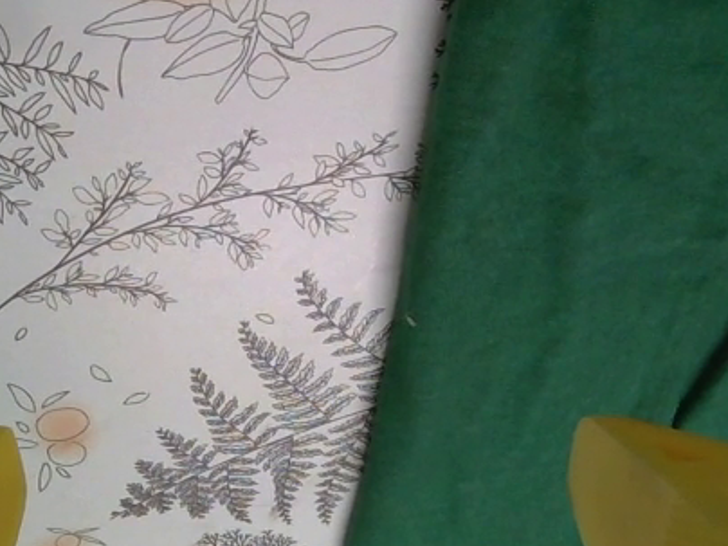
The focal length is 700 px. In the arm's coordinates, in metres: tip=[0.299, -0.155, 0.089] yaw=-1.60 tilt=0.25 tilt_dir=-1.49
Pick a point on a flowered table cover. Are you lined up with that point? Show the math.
Flowered table cover: at (63, 123)
Spot straight below the gripper: (212, 215)
Offset right in the picture ≈ -0.030 m
Offset up in the picture ≈ 0.025 m
Picture right, in the arm's axes = (cos(yaw), sin(yaw)) = (cos(-1.60), sin(-1.60)) = (-0.029, -1.000)
Picture up, in the arm's axes = (-sin(yaw), cos(yaw)) = (1.000, -0.029)
Move = offset right · picture right + offset up · picture up = -0.030 · (-0.029, -1.000) + 0.025 · (1.000, -0.029) = (0.026, 0.029) m
Target = tip + move = (0.299, -0.155) + (0.026, 0.029) = (0.325, -0.126) m
Distance to move = √(0.026² + 0.029²) = 0.039 m
Lined up (within 0.02 m)? 0.039 ≥ 0.02, so no
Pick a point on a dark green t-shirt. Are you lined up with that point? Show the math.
Dark green t-shirt: at (638, 123)
Spot straight below the gripper: (212, 215)
Offset right in the picture ≈ 0.105 m
Offset up in the picture ≈ 0.014 m
Picture right, in the arm's axes = (cos(yaw), sin(yaw)) = (cos(-1.60), sin(-1.60)) = (-0.029, -1.000)
Picture up, in the arm's axes = (-sin(yaw), cos(yaw)) = (1.000, -0.029)
Move = offset right · picture right + offset up · picture up = 0.105 · (-0.029, -1.000) + 0.014 · (1.000, -0.029) = (0.011, -0.105) m
Target = tip + move = (0.299, -0.155) + (0.011, -0.105) = (0.310, -0.260) m
Distance to move = √(0.011² + (-0.105)²) = 0.106 m
Lined up (within 0.02 m)? 0.106 ≥ 0.02, so no
